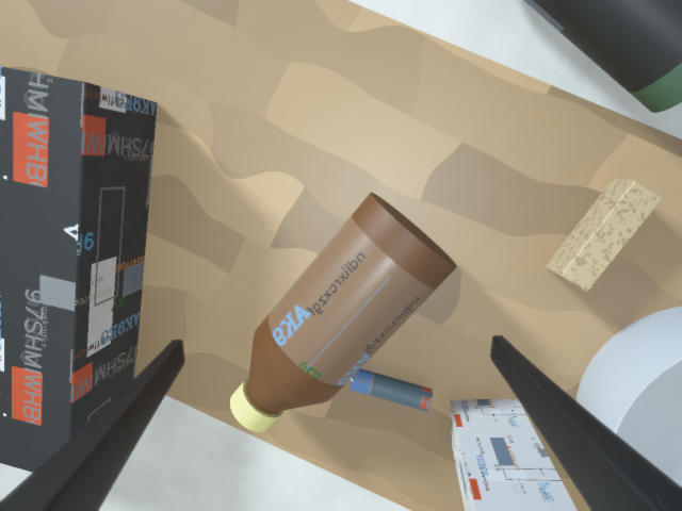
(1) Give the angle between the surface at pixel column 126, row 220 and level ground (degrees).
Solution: 90
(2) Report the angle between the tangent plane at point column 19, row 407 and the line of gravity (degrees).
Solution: 90
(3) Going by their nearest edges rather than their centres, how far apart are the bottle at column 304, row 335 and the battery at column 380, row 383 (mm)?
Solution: 9
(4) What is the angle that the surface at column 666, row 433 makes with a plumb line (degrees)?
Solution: 90
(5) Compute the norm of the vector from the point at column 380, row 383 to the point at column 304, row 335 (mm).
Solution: 76
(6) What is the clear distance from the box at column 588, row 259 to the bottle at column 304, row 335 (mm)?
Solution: 55
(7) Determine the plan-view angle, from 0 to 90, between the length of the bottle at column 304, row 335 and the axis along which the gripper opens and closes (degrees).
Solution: 50
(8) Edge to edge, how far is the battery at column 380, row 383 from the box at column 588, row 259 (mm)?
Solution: 100
